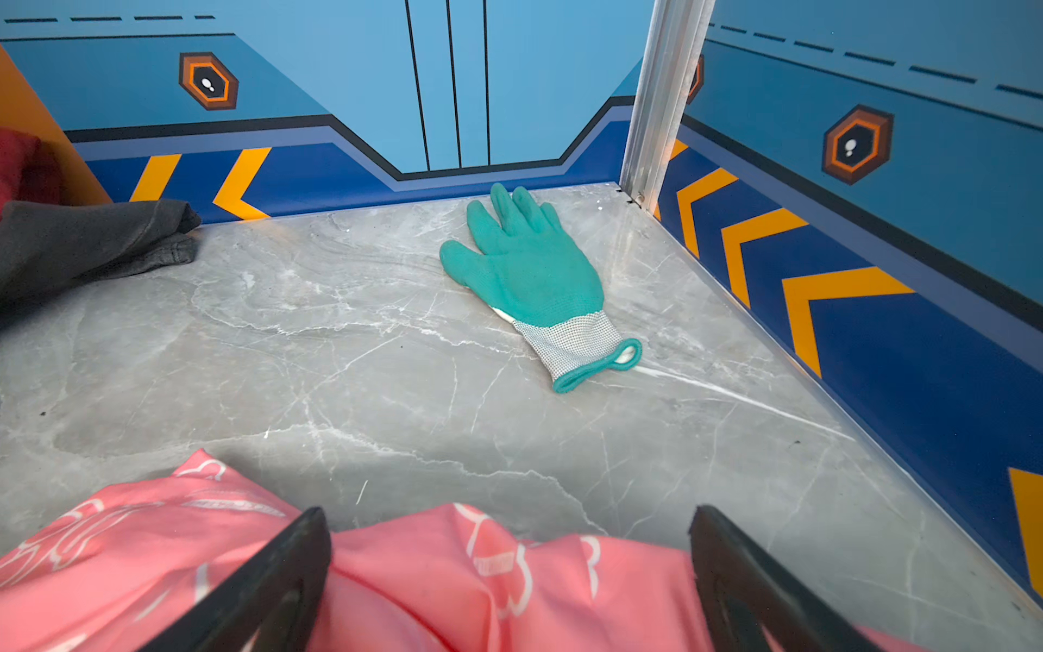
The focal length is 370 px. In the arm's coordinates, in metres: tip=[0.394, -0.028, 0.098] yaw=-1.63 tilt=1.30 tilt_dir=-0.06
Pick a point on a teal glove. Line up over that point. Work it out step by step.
Teal glove: pixel (534, 277)
Spot straight below the gripper: (505, 611)
Error right in the image ≈ 0.022 m
Error up in the image ≈ 0.189 m
Image right, in the arm's axes = (cos(yaw), sin(yaw)) = (cos(-1.63), sin(-1.63)) = (-0.059, -0.998)
Image up, in the arm's axes = (-sin(yaw), cos(yaw)) = (0.998, -0.059)
Move = error right × image right + error up × image up = 0.022 × (-0.059, -0.998) + 0.189 × (0.998, -0.059) = (0.187, -0.033) m
Target = tip + move = (0.394, -0.028) + (0.187, -0.033) = (0.581, -0.061) m
Distance to move = √(0.187² + (-0.033)²) = 0.190 m
Lined up already (within 0.02 m)? 0.190 ≥ 0.02, so no
